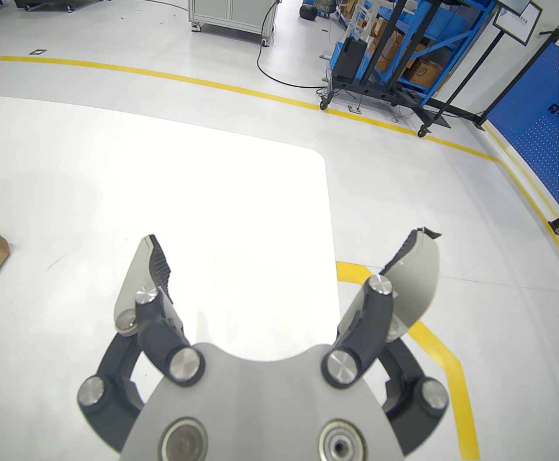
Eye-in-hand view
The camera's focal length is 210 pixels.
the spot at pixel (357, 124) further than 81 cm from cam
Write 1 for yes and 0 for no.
1

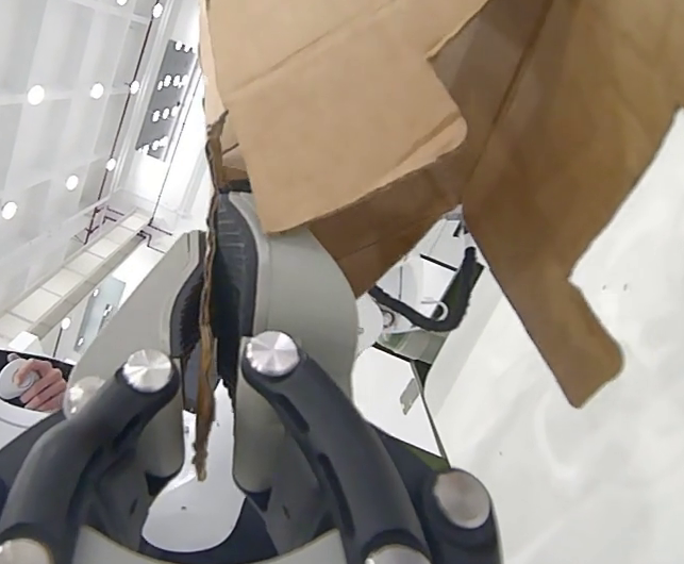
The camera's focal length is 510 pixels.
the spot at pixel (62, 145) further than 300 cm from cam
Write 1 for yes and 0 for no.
1

